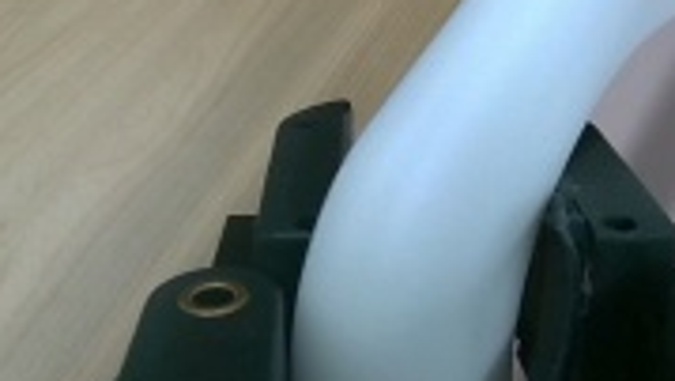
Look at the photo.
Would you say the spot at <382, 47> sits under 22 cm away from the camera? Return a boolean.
false
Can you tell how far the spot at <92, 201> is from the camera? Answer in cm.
Close to 33.6 cm.
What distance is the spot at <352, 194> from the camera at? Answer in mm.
That's 89 mm.
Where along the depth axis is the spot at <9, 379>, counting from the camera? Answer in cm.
That's 29.9 cm.
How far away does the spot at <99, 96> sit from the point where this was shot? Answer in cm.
It's 35.9 cm away.
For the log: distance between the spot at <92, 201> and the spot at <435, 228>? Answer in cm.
Estimated: 27.2 cm.
